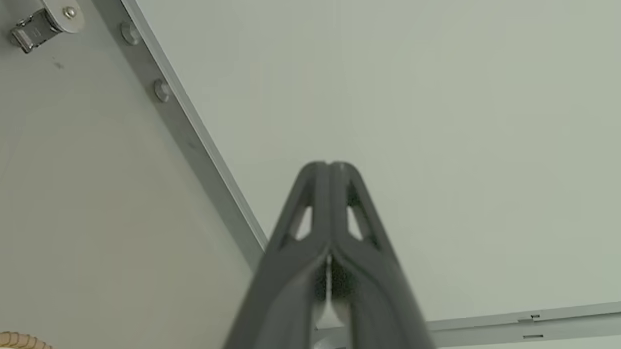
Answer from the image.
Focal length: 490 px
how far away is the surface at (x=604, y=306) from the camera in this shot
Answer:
32.3 inches
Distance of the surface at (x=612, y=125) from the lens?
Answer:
24.3 inches
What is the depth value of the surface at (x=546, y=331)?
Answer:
34.5 inches
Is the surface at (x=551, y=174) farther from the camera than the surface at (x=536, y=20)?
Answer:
yes
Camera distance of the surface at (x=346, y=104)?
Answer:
27.0 inches
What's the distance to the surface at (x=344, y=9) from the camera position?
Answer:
23.9 inches
